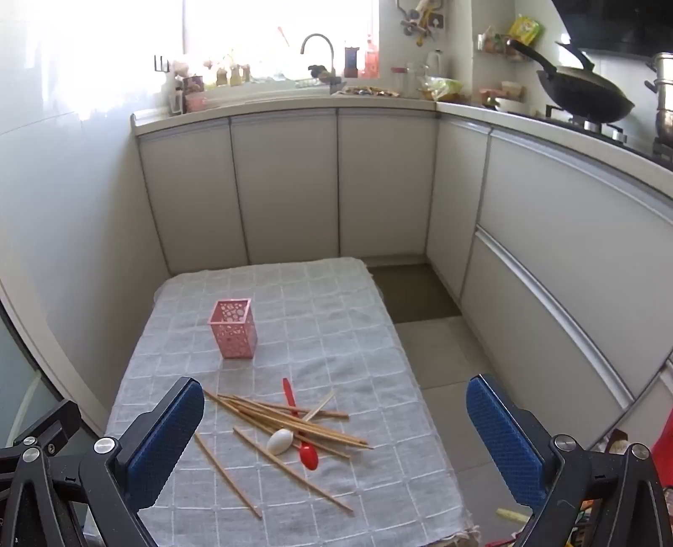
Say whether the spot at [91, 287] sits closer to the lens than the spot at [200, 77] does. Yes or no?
Yes

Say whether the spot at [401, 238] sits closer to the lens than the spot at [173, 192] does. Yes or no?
No

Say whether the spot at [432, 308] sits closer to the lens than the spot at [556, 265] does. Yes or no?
No

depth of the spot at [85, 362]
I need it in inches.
25 inches

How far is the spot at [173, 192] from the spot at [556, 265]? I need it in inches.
50 inches

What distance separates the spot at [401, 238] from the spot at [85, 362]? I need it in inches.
50 inches

